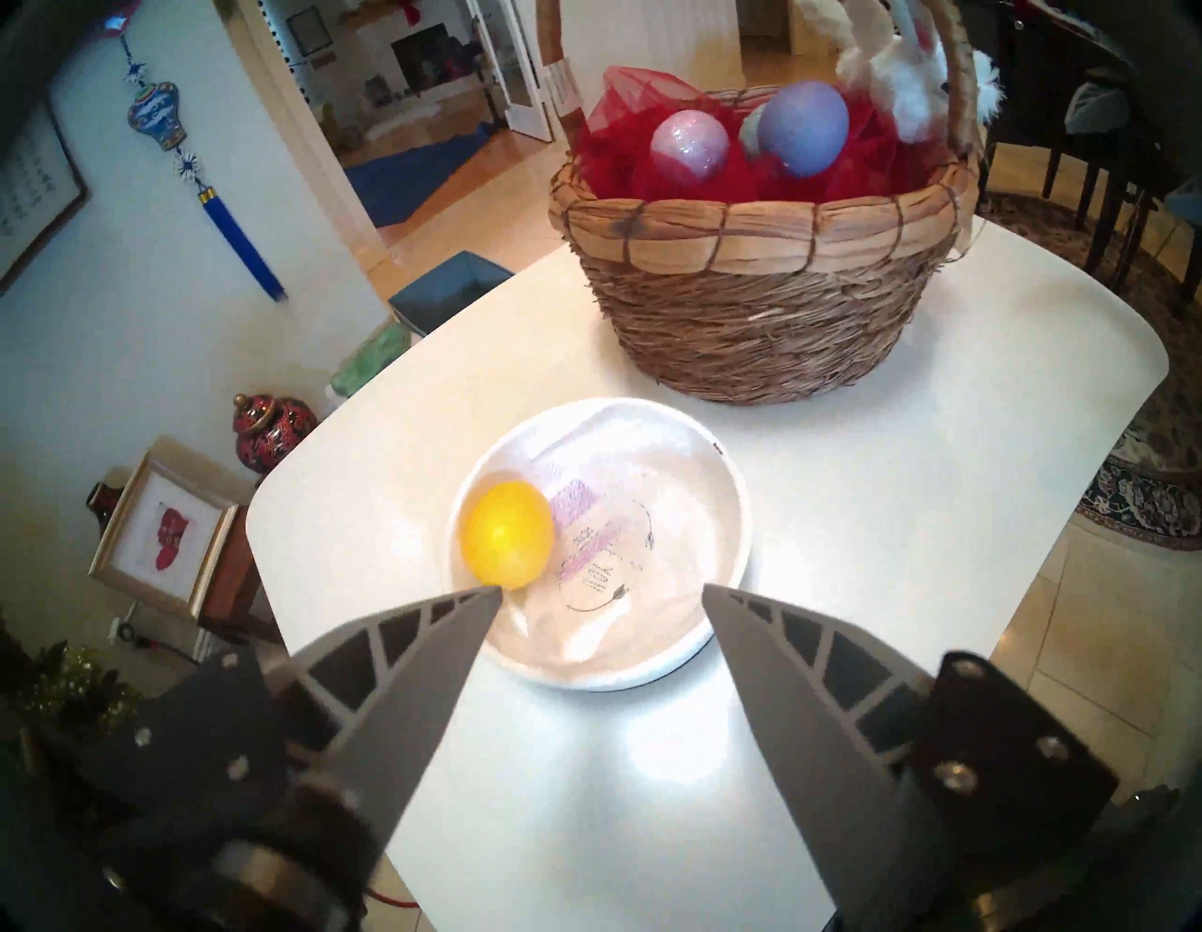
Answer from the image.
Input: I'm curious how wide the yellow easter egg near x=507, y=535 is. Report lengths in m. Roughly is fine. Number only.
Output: 0.05
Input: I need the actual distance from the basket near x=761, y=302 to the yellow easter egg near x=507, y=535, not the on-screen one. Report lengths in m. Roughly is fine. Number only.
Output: 0.16
